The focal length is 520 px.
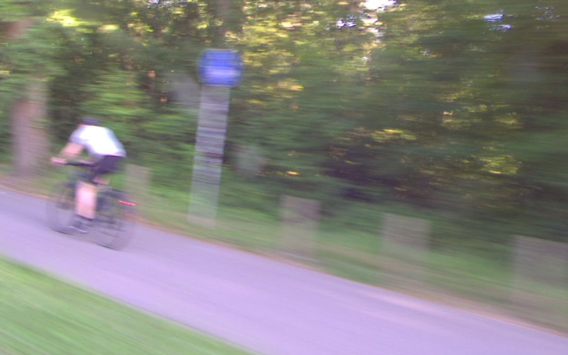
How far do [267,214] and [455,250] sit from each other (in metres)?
4.41

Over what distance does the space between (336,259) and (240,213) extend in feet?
13.3

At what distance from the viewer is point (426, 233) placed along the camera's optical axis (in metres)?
8.72

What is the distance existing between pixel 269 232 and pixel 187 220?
62.2 inches

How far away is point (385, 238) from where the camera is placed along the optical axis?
8.57m

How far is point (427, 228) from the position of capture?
8802 millimetres

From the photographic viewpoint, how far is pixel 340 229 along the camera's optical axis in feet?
34.4

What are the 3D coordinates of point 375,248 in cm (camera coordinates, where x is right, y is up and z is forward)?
(146, -109, 823)

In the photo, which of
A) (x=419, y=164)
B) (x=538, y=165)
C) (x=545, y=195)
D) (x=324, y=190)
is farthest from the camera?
(x=324, y=190)

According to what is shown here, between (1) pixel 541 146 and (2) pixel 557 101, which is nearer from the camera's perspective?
(1) pixel 541 146

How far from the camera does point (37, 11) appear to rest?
11.3 metres

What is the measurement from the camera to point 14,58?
10957 millimetres

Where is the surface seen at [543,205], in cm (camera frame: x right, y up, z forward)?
(433, -45, 844)

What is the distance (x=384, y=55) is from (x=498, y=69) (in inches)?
81.3

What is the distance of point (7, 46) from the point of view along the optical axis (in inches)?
461

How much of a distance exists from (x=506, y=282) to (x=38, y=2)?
34.2 feet

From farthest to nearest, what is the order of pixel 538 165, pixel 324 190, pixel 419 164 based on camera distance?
pixel 324 190 > pixel 419 164 > pixel 538 165

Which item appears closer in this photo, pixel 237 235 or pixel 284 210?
pixel 237 235

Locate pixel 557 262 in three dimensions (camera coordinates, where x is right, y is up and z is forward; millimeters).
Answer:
(4012, -1194, 7427)

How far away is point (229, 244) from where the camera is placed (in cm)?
807

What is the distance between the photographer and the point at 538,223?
842 cm

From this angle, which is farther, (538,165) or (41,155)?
(41,155)

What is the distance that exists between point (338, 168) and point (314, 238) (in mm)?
7290
